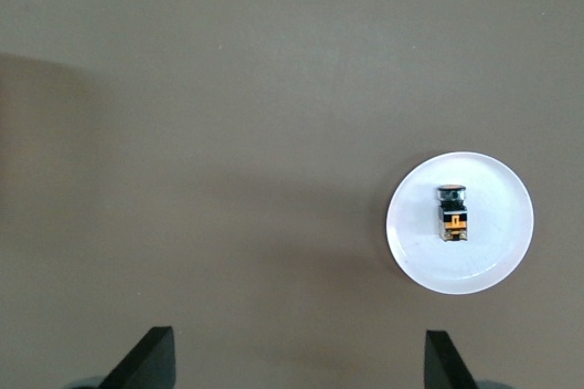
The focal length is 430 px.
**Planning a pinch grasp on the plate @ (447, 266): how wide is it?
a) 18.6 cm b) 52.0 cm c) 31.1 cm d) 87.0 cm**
a)

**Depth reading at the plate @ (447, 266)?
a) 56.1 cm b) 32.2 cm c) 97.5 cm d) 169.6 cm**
a)

